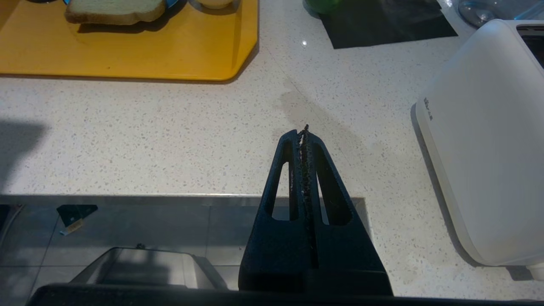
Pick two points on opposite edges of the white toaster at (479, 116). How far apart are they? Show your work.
Physical size ≈ 24.6 cm
Endpoints: (479, 27), (479, 262)
Size in the image = 262 - 27 = 235 px
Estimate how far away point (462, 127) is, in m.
0.300
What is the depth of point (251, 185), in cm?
34.0
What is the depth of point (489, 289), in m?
0.307
